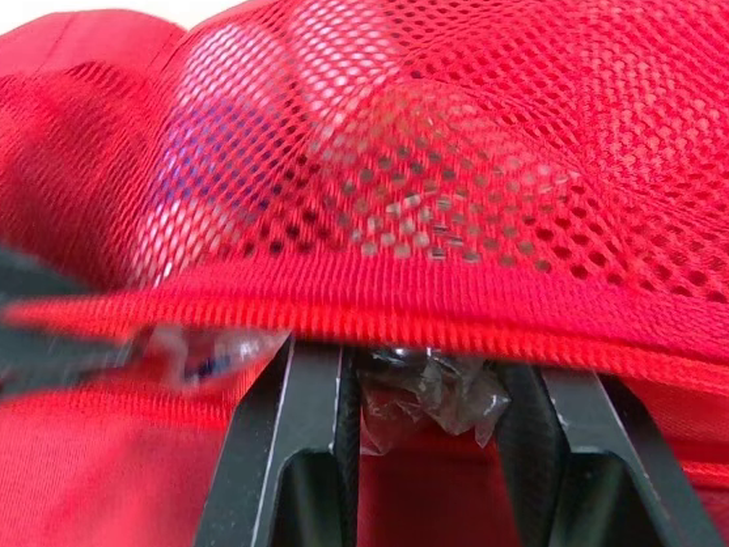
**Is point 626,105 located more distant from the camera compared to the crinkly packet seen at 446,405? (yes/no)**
yes

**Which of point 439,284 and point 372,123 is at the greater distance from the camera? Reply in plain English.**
Farther: point 372,123

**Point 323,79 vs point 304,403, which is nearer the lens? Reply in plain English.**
Point 304,403 is closest.

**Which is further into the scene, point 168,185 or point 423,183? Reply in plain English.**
Point 168,185 is deeper.

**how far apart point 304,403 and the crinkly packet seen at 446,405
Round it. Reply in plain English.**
About 3 centimetres.

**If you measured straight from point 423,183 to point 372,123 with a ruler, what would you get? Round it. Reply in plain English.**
~2 centimetres

